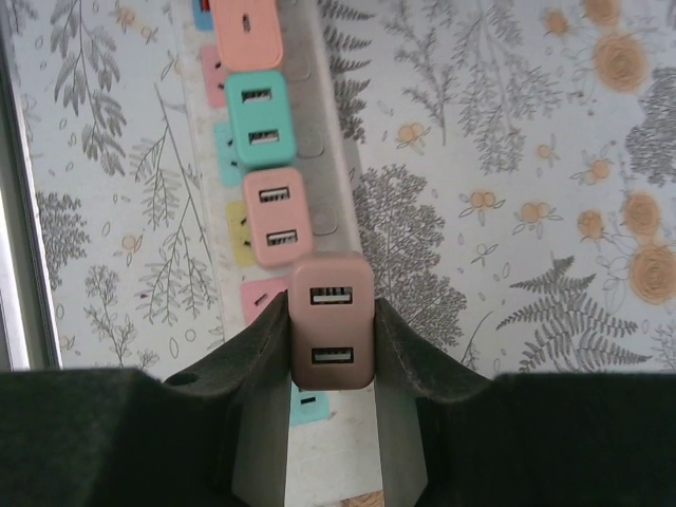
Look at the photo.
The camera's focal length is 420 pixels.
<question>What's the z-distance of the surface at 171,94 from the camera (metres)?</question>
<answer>The camera is 0.241 metres from the surface at 171,94.</answer>
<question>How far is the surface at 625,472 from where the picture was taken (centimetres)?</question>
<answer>Its depth is about 3.0 centimetres.</answer>
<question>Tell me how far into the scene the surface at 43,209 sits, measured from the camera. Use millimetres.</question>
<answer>228 millimetres.</answer>
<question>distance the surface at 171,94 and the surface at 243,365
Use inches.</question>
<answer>Close to 8.3 inches.</answer>
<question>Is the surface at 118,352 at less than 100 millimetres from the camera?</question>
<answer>No.</answer>
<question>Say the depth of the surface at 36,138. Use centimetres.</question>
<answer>That's 22.9 centimetres.</answer>
